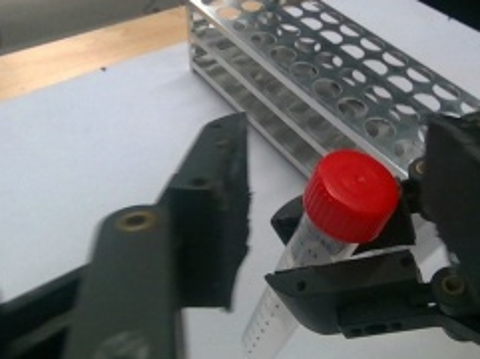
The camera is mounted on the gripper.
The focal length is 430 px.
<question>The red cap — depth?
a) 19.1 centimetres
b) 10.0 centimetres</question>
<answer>b</answer>
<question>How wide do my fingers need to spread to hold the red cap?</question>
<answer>2.0 centimetres</answer>
